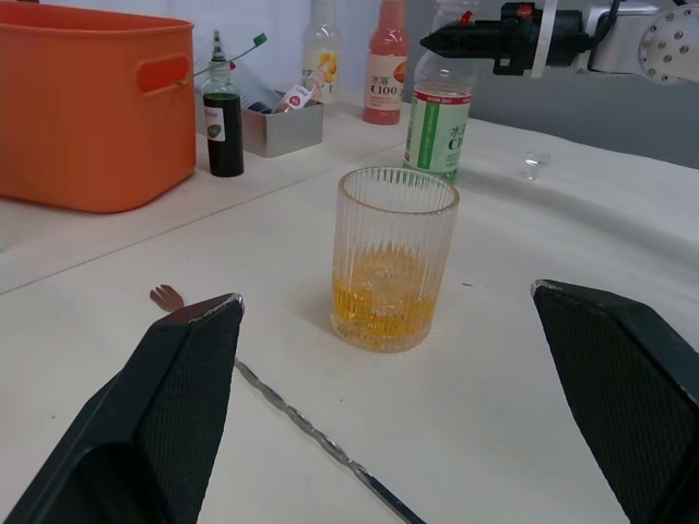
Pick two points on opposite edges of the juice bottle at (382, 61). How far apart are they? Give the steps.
Physical span ~ 5.8 cm
Edge pixels: (369, 60), (405, 64)
Span in pixels = sqrt((405 - 369)**2 + (64 - 60)**2) = 36 px
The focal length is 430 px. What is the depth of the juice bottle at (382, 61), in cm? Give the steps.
Depth = focal length * physical span / span in pixels = 430 * 5.8 / 36 = 69.3 cm
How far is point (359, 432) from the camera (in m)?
0.212
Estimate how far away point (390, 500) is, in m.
0.184
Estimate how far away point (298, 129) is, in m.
0.553
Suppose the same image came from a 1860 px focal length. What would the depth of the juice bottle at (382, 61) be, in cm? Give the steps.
Depth = focal length * physical span / span in pixels = 1860 * 5.8 / 36 = 299.7 cm
